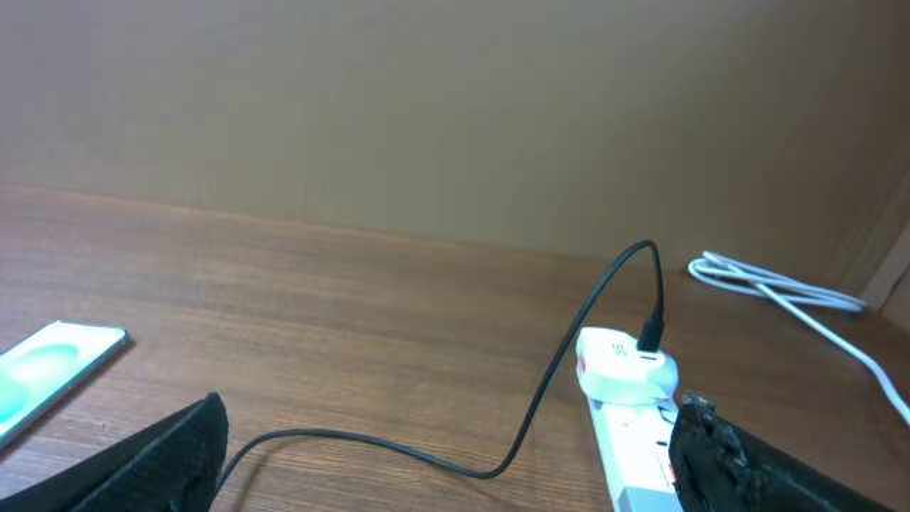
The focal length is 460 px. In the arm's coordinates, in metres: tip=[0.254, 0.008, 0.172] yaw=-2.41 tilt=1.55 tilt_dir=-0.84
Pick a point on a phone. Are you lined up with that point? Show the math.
Phone: at (54, 357)
Spot straight below the gripper: below the image
Gap right in the image ≈ -0.281 m
Gap up in the image ≈ 0.202 m
Image right, in the arm's axes = (cos(yaw), sin(yaw)) = (cos(-2.41), sin(-2.41)) = (-0.744, -0.668)
Image up, in the arm's axes = (-sin(yaw), cos(yaw)) = (0.668, -0.744)
Move = gap right × image right + gap up × image up = -0.281 × (-0.744, -0.668) + 0.202 × (0.668, -0.744) = (0.344, 0.037) m
Goal = tip + move = (0.254, 0.008) + (0.344, 0.037) = (0.598, 0.045) m
Distance to move = √(0.344² + 0.037²) = 0.346 m
Lined up (within 0.02 m)? 0.346 ≥ 0.02, so no
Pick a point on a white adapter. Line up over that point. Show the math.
White adapter: at (627, 377)
Spot straight below the gripper: below the image
Gap right in the image ≈ 0.143 m
Gap up in the image ≈ 0.193 m
Image right, in the arm's axes = (cos(yaw), sin(yaw)) = (cos(-2.41), sin(-2.41)) = (-0.744, -0.668)
Image up, in the arm's axes = (-sin(yaw), cos(yaw)) = (0.668, -0.744)
Move = gap right × image right + gap up × image up = 0.143 × (-0.744, -0.668) + 0.193 × (0.668, -0.744) = (0.023, -0.239) m
Goal = tip + move = (0.254, 0.008) + (0.023, -0.239) = (0.277, -0.231) m
Distance to move = √(0.023² + (-0.239)²) = 0.240 m
Lined up to begin with (within 0.02 m)? 0.240 ≥ 0.02, so no
